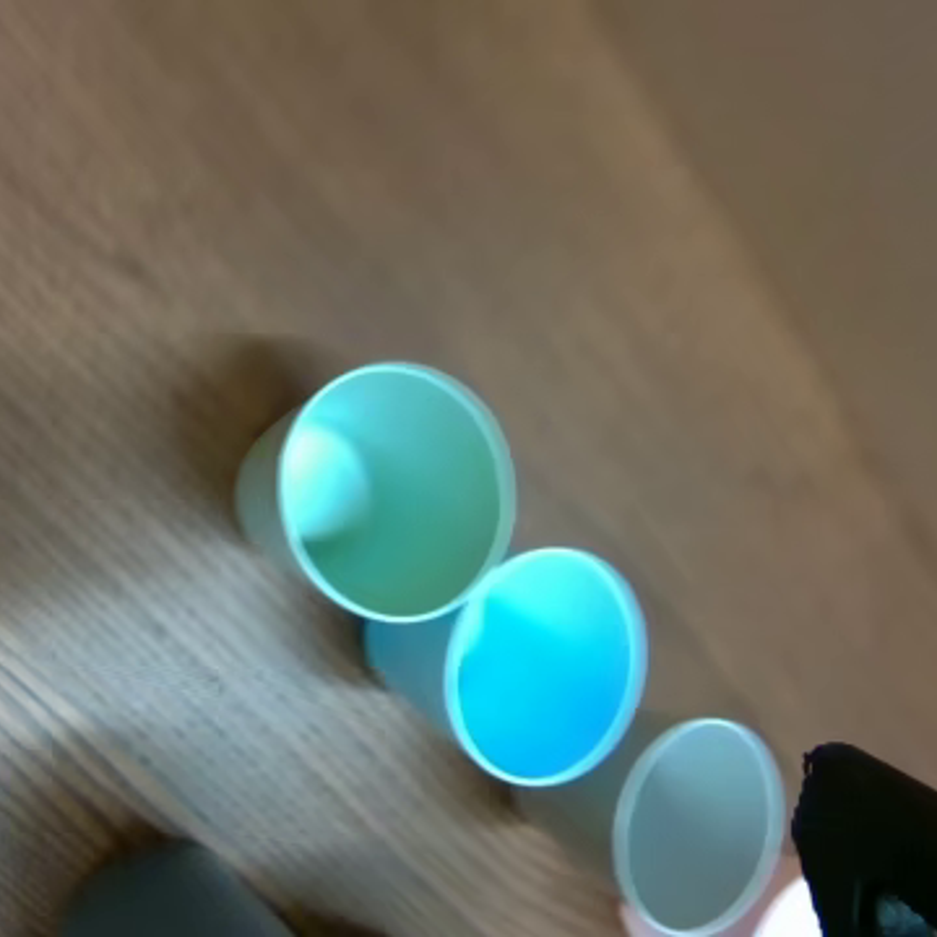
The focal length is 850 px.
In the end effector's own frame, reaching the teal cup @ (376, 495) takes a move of 0.4 centimeters to the left, 7.7 centimeters down and 21.3 centimeters forward.
